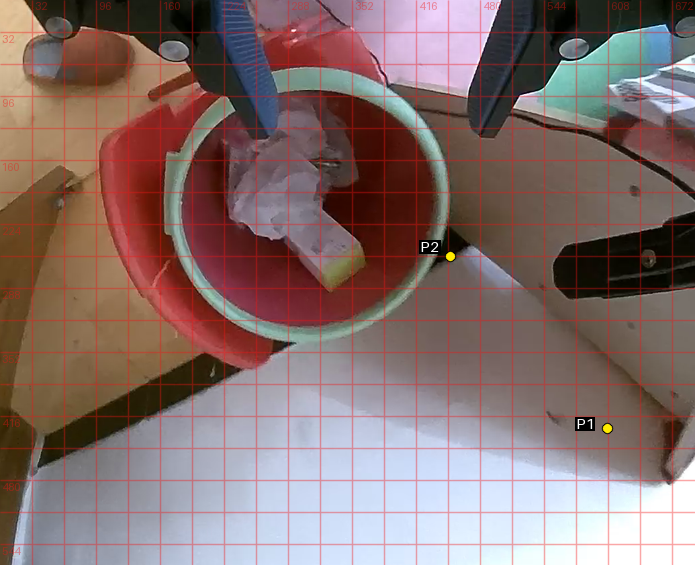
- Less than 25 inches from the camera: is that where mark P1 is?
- yep
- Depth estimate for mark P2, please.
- 33.4 inches.
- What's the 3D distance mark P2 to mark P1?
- About 19.6 inches.
